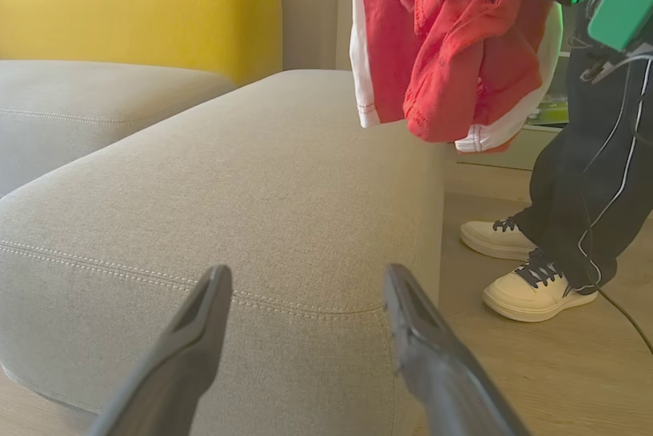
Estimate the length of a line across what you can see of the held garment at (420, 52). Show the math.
Physical size ≈ 12.0 cm
Edge pixels: (350, 52), (537, 52)
Apparent size = 537 - 350 = 187 px
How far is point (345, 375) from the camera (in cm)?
35.1
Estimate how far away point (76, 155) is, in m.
0.858
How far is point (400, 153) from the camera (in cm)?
59.1
